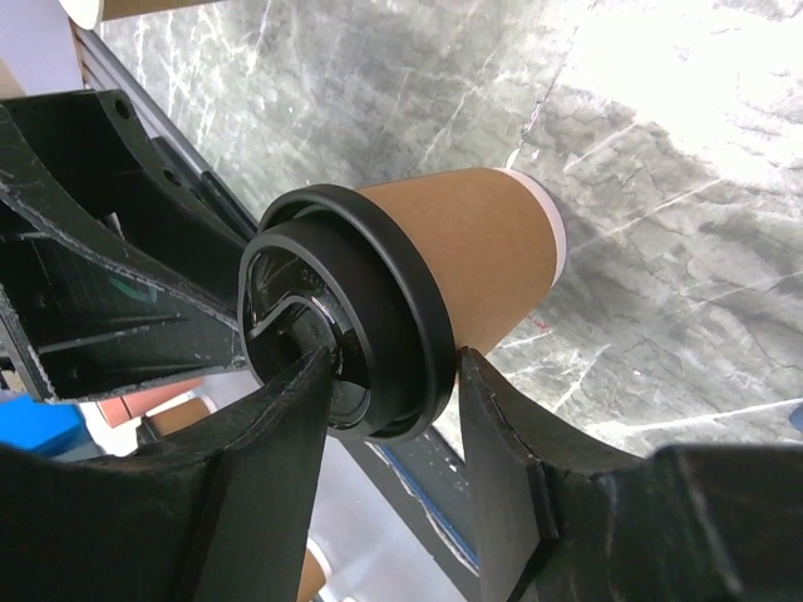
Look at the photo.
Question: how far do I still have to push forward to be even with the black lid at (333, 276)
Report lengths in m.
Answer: About 0.008 m along the axis.

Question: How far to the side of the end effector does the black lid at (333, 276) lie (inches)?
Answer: For the black lid at (333, 276): 0.6 in to the left.

